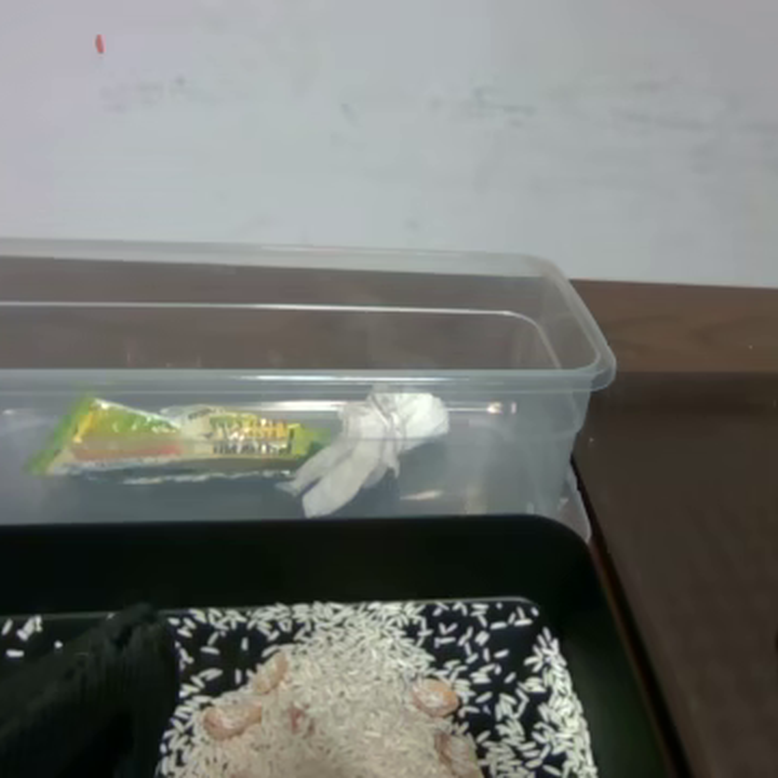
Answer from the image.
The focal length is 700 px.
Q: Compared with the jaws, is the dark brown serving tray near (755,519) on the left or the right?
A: Right
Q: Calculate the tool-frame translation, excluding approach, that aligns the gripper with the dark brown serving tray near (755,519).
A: Right: 14.5 centimetres, down: 14.7 centimetres
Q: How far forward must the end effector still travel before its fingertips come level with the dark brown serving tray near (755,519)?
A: 22.6 centimetres
